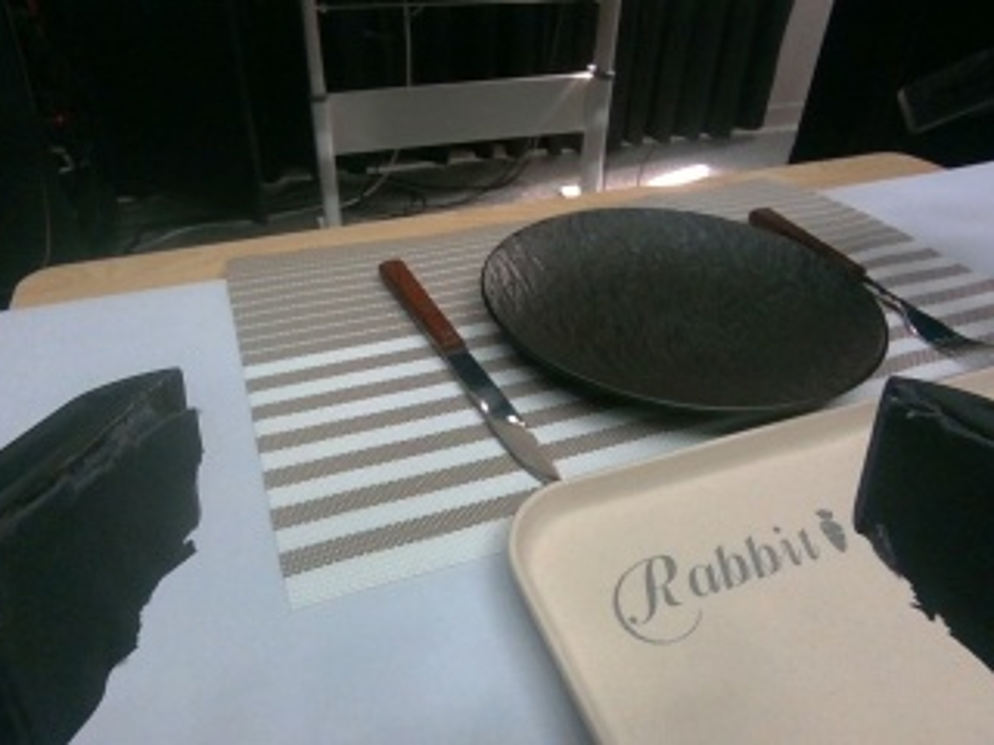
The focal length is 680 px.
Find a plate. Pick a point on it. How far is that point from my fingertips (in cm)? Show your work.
Where the fingertips would meet: pixel (520, 417), depth: about 11.4 cm
Plate: pixel (681, 302), depth: about 37.9 cm
Forward = object depth - fingertip depth = 37.9 - 11.4 = 26.5 cm
Right of the fingertips: about 11.3 cm
Down from the fingertips: about -4.7 cm
Straight-line distance = sqrt(forward^2 + right^2 + down^2) = sqrt(26.5^2 + 11.3^2 + (-4.7)^2) = 29.2 cm
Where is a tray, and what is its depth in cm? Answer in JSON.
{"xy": [771, 622], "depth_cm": 22.3}
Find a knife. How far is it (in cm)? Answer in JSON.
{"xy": [467, 364], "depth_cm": 33.6}
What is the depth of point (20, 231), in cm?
122.6
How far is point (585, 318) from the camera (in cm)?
36.3
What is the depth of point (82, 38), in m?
1.641
